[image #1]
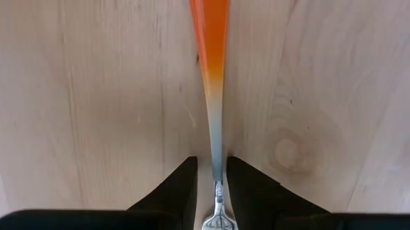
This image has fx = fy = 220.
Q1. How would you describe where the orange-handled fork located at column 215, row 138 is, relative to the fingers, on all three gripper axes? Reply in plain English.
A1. The end effector reaches the orange-handled fork located at column 215, row 138 with its fingertips after moving 0.1 cm to the right, 1.5 cm up and 0.3 cm back.

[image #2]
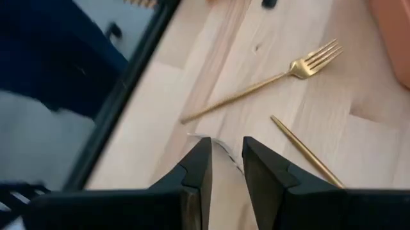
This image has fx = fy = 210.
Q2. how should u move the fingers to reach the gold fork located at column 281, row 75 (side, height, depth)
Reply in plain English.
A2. The TCP reaches the gold fork located at column 281, row 75 after a tool-frame translation of 7.5 cm to the right, 1.8 cm up and 13.3 cm forward.

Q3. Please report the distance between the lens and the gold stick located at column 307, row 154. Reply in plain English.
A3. The z-distance from the camera to the gold stick located at column 307, row 154 is 20.1 cm.

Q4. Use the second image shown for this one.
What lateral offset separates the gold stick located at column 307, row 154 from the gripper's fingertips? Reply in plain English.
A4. Taken left-right from the claw, the gold stick located at column 307, row 154 is located 9.1 cm to the right.

